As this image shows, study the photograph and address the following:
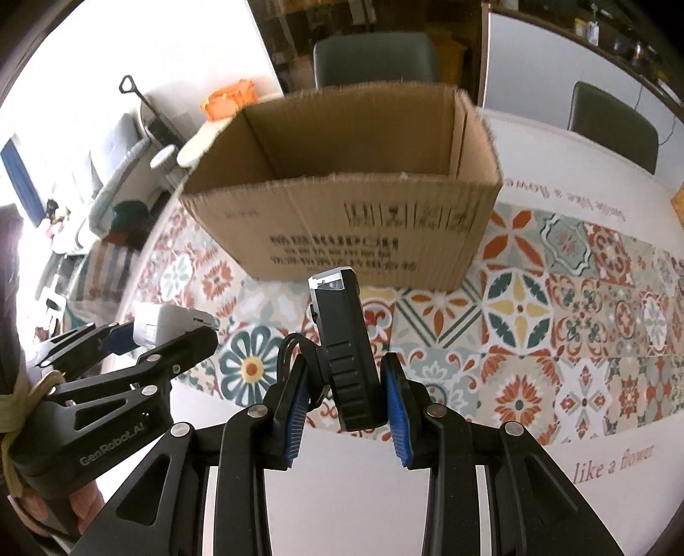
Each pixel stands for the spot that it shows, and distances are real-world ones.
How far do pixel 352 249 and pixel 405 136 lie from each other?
14.9 cm

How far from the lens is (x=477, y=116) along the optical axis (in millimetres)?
148

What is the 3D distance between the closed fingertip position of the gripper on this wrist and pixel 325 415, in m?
0.13

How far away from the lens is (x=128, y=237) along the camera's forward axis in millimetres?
410

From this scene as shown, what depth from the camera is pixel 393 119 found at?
0.22 meters

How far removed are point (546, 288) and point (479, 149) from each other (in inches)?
7.14

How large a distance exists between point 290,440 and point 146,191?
2.13 metres

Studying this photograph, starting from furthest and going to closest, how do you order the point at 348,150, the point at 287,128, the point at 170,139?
the point at 170,139
the point at 348,150
the point at 287,128

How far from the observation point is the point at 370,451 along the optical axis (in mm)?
209

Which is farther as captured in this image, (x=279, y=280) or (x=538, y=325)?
(x=279, y=280)

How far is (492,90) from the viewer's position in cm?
62.0

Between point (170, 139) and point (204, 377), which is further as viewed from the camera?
point (170, 139)

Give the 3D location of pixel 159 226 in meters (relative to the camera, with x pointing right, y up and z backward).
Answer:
(-0.366, 0.132, -0.409)

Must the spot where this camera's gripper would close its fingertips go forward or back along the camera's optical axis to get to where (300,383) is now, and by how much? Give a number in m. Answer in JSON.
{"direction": "back", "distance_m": 0.032}

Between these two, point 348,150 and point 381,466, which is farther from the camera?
point 348,150

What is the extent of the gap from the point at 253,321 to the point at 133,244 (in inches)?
15.92

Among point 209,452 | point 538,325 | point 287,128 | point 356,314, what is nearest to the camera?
point 209,452

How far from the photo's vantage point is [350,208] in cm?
15.9

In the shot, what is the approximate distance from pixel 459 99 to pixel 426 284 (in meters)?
0.18

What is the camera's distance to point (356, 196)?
0.15 meters

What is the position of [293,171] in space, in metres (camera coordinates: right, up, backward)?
(-0.068, 0.159, -0.311)

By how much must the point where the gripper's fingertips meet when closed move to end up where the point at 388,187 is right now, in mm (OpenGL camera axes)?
(23, 96, -8)

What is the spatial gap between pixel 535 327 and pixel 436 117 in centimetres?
23.7

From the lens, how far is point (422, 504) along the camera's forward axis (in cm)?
17.7

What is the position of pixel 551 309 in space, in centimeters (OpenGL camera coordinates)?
(22.4, -1.6, -22.5)

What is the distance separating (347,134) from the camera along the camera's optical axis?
250 millimetres

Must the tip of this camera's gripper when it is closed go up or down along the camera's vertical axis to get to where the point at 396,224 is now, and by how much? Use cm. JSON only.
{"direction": "up", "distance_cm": 8.3}
